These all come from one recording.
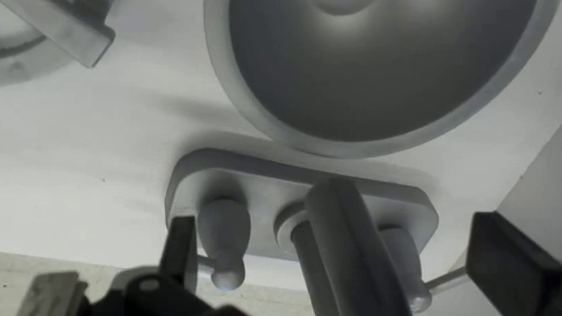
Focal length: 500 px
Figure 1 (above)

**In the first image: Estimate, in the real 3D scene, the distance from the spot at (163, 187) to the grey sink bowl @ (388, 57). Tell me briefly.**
Looks like 0.140 metres.

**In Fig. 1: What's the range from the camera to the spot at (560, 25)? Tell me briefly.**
It's about 0.262 metres away.

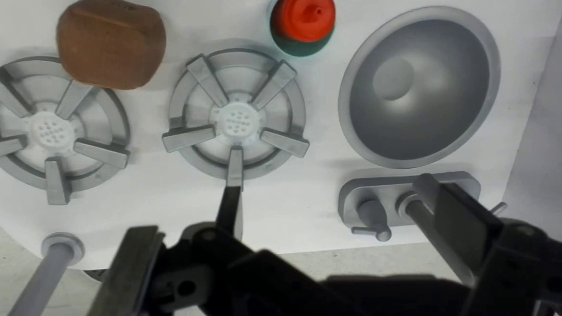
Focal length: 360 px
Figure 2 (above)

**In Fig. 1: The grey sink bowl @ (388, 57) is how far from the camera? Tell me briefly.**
Close to 0.259 metres.

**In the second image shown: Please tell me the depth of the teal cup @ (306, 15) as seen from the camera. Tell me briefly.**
About 0.271 metres.

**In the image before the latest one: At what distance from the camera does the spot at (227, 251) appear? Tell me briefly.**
Approximately 0.243 metres.

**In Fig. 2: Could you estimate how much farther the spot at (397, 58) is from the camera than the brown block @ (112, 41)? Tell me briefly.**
Close to 0.100 metres.

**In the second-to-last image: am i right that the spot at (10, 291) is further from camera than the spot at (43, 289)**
yes

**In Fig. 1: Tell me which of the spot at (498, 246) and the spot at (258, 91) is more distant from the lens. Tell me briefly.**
The spot at (258, 91) is farther.

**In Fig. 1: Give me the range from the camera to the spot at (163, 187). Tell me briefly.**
About 0.282 metres from the camera.

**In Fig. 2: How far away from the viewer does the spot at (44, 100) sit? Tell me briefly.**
It's 0.320 metres away.

